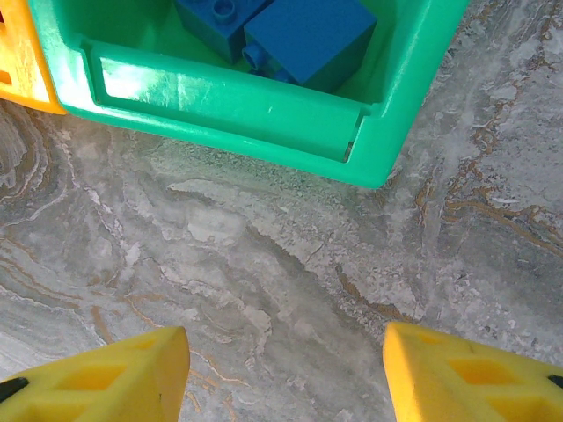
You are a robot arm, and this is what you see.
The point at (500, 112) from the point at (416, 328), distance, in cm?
11.8 centimeters.
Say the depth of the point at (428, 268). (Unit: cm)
14.3 centimeters.
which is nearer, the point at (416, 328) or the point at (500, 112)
The point at (416, 328).
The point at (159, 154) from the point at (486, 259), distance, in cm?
14.8 centimeters.
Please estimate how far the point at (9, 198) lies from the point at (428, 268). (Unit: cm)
18.7 centimeters.
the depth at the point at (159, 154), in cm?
15.5 centimeters.
